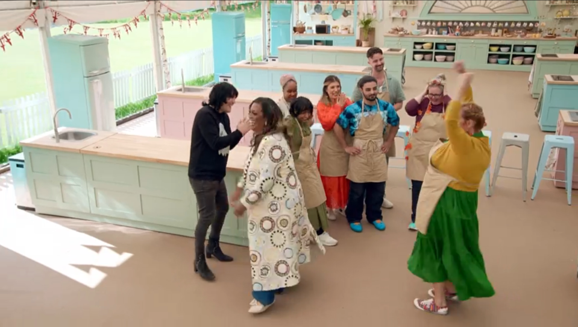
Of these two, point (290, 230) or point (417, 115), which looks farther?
point (417, 115)

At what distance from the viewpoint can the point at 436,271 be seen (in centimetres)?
328

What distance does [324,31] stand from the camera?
14.6 meters

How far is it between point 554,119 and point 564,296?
16.3 ft

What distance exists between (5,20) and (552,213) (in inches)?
254

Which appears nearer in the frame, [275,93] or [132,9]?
[275,93]

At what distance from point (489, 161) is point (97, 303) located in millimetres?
2867

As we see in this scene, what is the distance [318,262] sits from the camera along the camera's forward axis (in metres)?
4.17

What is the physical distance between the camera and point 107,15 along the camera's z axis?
306 inches

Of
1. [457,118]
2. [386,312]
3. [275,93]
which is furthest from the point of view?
[275,93]

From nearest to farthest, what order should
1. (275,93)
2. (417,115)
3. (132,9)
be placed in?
1. (417,115)
2. (275,93)
3. (132,9)

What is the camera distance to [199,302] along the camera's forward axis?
3611mm

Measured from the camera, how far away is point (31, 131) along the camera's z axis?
23.3ft

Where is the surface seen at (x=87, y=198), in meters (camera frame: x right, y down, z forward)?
(-1.94, 0.34, 4.79)

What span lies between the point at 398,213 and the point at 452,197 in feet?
6.52

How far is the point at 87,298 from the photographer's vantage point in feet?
12.0

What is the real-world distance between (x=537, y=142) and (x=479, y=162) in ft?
16.7

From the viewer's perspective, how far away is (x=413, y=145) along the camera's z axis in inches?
173

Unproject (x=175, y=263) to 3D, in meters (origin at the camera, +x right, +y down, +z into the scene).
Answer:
(-0.94, 0.83, 4.13)

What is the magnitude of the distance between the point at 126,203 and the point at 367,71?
15.7 feet

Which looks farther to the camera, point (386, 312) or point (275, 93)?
point (275, 93)

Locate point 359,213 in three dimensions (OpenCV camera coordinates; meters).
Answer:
(0.67, 0.47, 4.73)

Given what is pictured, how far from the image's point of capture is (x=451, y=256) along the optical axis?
321 cm
